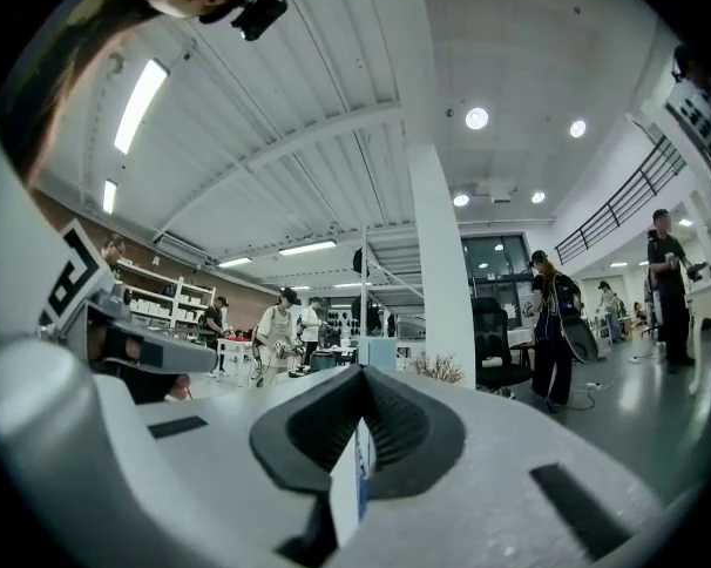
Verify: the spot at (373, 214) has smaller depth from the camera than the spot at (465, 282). No
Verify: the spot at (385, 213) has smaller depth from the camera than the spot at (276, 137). No
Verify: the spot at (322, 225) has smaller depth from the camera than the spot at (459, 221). Yes
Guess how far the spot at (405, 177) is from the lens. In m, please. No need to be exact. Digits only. 2.0
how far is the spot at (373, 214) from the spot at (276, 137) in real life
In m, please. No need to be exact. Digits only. 1.8
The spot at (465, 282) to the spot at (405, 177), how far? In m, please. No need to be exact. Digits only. 1.7
